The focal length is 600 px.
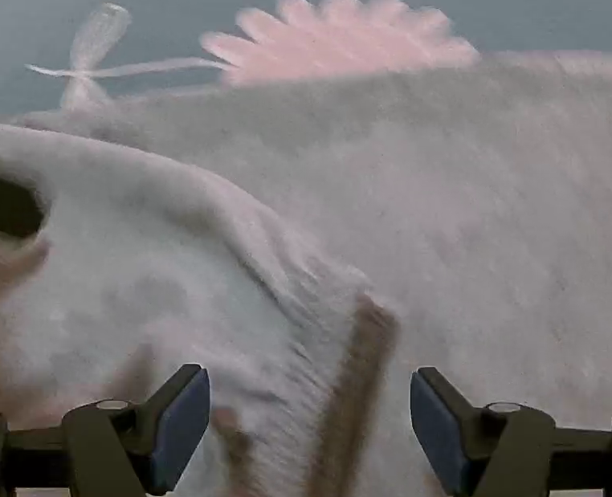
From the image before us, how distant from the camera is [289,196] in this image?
214mm

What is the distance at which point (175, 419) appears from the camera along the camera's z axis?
0.342 ft

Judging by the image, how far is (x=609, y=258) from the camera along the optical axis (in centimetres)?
20.5

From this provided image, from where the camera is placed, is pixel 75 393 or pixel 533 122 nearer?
pixel 75 393

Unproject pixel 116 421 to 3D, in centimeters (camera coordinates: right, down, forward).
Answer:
(-3.2, 2.9, 9.5)

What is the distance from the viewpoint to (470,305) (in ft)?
0.642

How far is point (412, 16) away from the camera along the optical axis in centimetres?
28.6

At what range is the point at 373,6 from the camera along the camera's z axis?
11.68 inches

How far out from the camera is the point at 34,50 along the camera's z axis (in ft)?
1.141

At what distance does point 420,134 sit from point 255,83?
0.077 m

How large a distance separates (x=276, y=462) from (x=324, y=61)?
0.192 m

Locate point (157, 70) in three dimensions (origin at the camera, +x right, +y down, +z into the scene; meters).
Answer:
(-0.081, -0.097, 0.307)

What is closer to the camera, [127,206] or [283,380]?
[283,380]

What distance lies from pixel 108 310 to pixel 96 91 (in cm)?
16.2

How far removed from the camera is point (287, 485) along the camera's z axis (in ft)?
0.581

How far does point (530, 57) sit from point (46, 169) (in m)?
0.233
